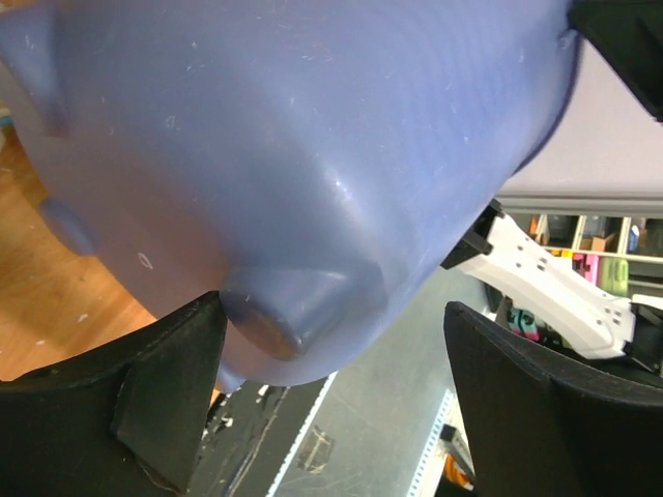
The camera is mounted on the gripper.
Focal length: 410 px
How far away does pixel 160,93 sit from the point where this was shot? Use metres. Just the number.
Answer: 0.116
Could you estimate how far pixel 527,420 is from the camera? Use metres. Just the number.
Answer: 0.082
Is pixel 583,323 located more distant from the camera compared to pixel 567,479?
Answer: yes
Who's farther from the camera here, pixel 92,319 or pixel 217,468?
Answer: pixel 217,468
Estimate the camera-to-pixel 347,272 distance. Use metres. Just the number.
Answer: 0.130
